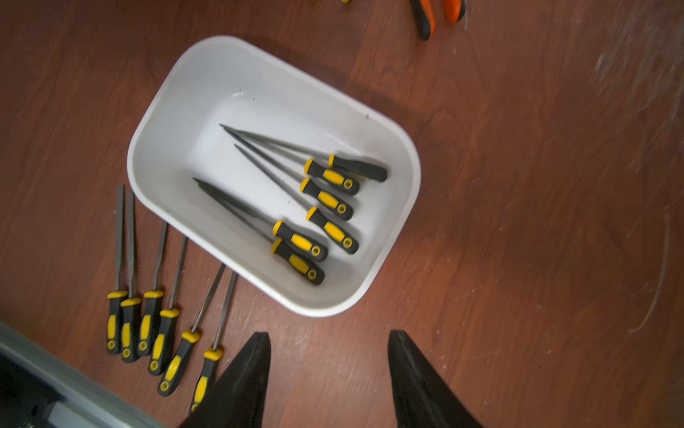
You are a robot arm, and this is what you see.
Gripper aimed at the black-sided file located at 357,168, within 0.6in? No
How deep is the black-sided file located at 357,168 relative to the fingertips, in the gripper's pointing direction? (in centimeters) The remaining forward travel before the fingers are even with the black-sided file located at 357,168 is 17.1cm.
